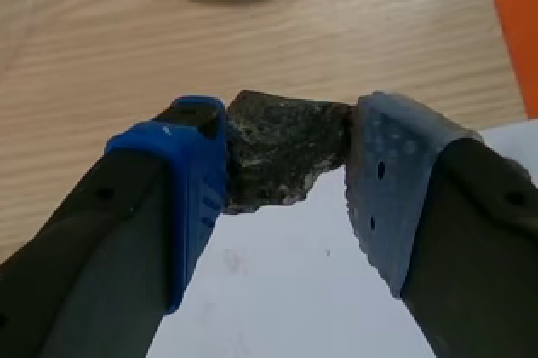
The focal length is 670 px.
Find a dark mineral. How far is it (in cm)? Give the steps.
Position in the image: (278, 150)
Opposite edges: (228, 152), (347, 154)
Size in the image = √((347 − 228)² + (154 − 152)²) = 119 px
Actual size ≈ 2.4 cm
Distance = focal length × actual size / size in the image = 670 × 2.4 / 119 = 13.5 cm
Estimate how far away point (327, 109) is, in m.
0.134
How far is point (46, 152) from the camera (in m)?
0.233
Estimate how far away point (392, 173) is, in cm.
11.8
